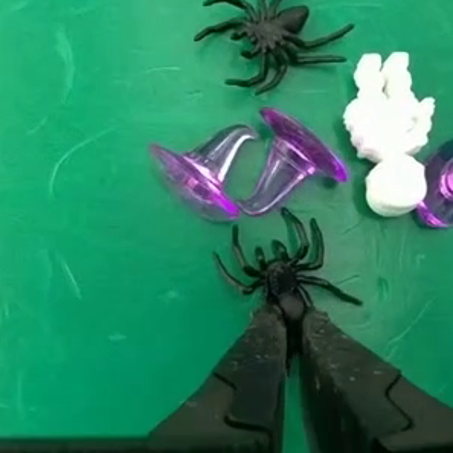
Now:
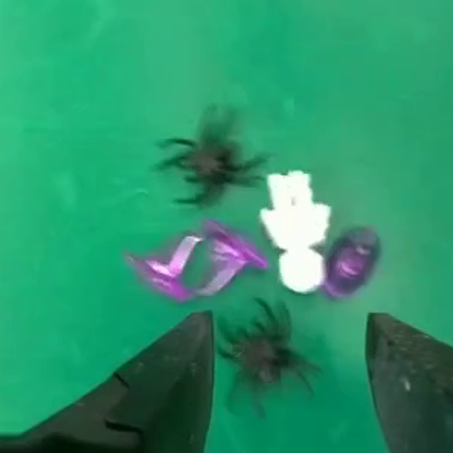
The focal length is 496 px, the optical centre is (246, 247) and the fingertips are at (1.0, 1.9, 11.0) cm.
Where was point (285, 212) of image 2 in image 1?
[376, 109]
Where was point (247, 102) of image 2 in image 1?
out of view
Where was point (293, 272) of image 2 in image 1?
[383, 186]
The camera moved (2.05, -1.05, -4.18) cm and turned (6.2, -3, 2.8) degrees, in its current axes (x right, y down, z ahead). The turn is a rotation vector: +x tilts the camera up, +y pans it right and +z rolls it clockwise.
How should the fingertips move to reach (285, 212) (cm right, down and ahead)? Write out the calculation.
Same point in image 1: (376, 109)
Lens distortion: small
Corrected for the turn = (376, 109) rotated by (-6.2, 3, -2.8) degrees = (395, 157)
Disparity in x = 395 - 285 = 110 px
Pixels from centre = 395 - 246 = 149 px
Depth = (focal length * move right - pixels from centre * move ahead) / disparity = (496 * 2.05 - 149 * (-4.18)) / 110 = (1016.8 - (-622.82)) / 110 = 1639.62 / 110 = 14.9 cm
Right of the camera = (x - centre x) * depth / focal length = (285 - 246) * 14.9 / 496 = 1.2 cm
Down from the camera = (y - centre y) * depth / focal length = (212 - 247) * 14.9 / 496 = -1.1 cm
Offset = (right, down, depth) - fingertips = (1.2, -1.1, 14.9) - (1.0, 1.9, 11.0) = (0.2, -3.0, 3.9) cm
Would closing now pinch that exact spot? no
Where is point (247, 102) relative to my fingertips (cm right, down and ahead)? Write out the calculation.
Same point in image 1: out of view, so can't triangulate
Depth by eye ≈ 16.3 cm
Right of the camera = (x - centre x) * depth / focal length = (247 - 246) * 16.3 / 496 = 0.0 cm
Down from the camera = (y - centre y) * depth / focal length = (102 - 247) * 16.3 / 496 = -4.8 cm
Offset = (right, down, depth) - fingertips = (0.0, -4.8, 16.3) - (1.0, 1.9, 11.0) = (-1.0, -6.7, 5.3) cm
Would closing now pinch that exact spot? no
